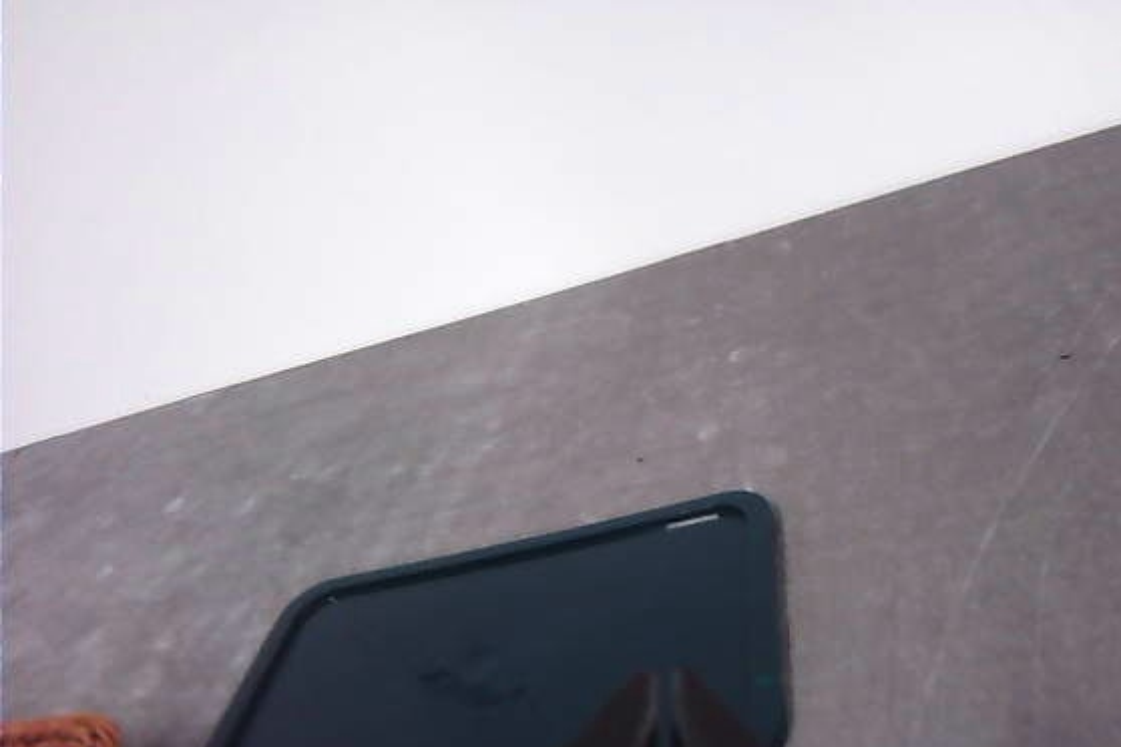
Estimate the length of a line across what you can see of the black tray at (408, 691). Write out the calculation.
True size ≈ 26.8 cm
Edges: (208, 746), (782, 619)
Size in the image = √((782 - 208)² + (746 - 619)²) = 588 px
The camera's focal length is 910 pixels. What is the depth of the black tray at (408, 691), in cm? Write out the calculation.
Distance from the camera = focal length · true size / size in the image = 910 · 26.8 / 588 = 41.5 cm
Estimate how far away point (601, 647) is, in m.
0.392
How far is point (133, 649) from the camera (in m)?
0.527
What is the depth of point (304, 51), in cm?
68.7
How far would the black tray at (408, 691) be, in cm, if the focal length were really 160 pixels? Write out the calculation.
Distance from the camera = focal length · true size / size in the image = 160 · 26.8 / 588 = 7.3 cm
